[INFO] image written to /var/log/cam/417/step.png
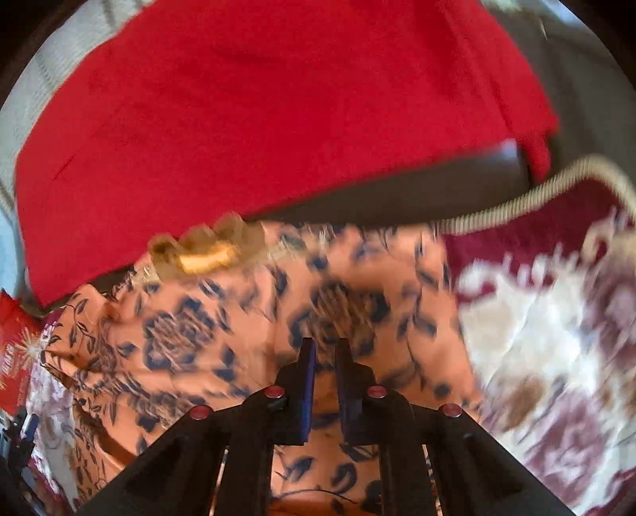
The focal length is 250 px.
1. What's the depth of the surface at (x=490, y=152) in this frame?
Approx. 210 mm.
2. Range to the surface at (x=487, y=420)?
Approx. 117 mm.
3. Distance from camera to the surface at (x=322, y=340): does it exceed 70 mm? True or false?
True.
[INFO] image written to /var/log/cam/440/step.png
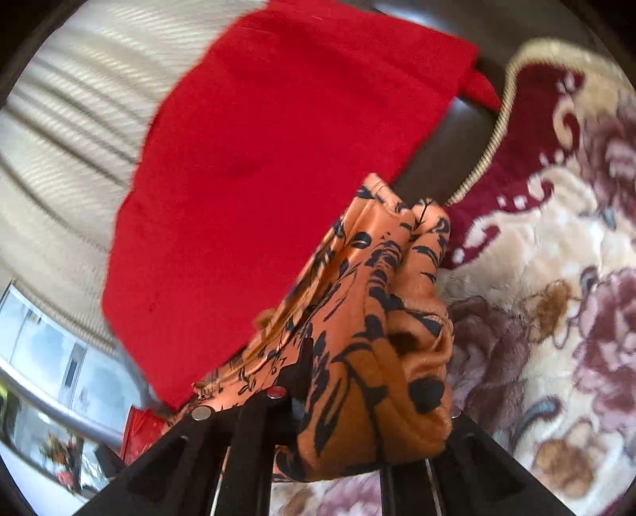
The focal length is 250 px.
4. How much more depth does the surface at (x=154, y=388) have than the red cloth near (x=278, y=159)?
Approx. 353 mm.
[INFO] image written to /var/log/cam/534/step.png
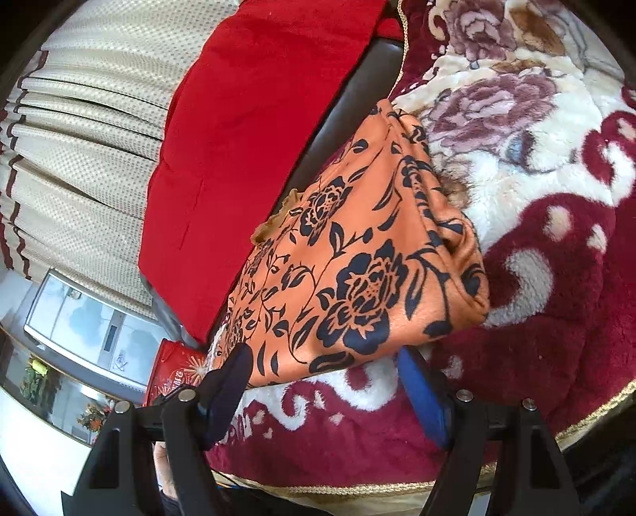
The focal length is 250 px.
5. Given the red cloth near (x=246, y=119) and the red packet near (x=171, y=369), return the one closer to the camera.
The red cloth.
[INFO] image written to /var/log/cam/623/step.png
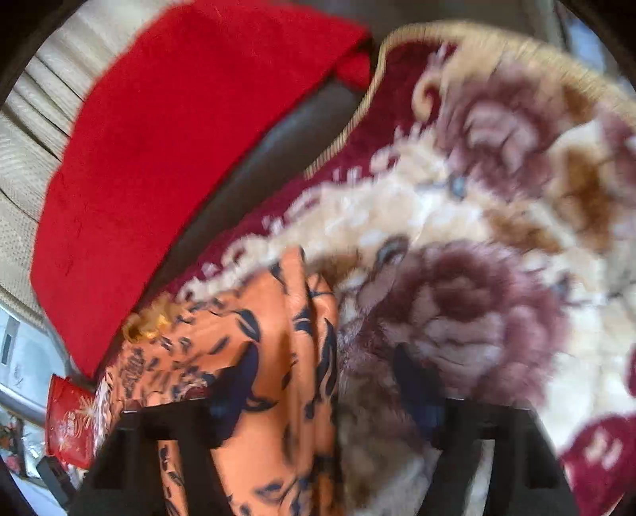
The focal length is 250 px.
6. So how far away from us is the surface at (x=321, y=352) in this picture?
Approx. 134 mm.
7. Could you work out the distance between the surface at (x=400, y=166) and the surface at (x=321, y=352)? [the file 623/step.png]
Approx. 207 mm.
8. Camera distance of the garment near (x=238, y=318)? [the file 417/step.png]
Approx. 178 mm.
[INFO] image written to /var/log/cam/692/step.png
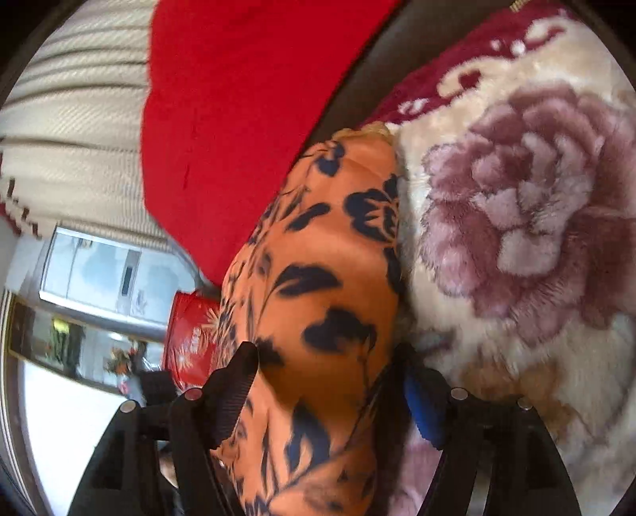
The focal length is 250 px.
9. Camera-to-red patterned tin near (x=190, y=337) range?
Approx. 707 mm.
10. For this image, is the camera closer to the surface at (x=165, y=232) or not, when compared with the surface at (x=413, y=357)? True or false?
False.
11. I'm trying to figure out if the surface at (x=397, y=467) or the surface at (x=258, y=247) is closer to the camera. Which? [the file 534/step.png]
The surface at (x=397, y=467).
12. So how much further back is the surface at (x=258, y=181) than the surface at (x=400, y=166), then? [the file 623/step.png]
Approx. 107 mm.
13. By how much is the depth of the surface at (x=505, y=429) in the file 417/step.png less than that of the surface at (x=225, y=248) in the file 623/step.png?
206 mm.
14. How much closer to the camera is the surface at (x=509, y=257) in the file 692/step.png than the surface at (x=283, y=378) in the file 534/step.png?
102 mm.
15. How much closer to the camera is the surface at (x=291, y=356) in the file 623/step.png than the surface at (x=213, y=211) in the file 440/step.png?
269 mm.
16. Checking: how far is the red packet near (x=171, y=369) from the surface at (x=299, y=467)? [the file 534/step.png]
Approx. 776 mm.
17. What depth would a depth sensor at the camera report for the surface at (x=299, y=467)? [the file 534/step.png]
Approx. 183 mm.
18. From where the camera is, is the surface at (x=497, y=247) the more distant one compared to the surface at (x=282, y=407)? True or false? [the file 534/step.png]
False.
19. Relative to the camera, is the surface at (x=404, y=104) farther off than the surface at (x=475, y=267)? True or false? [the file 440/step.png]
True.
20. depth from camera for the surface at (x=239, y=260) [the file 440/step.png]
Approx. 411 mm.
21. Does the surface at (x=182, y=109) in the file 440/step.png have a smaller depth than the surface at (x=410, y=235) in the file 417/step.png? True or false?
False.
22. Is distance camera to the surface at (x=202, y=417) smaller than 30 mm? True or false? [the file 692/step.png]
False.
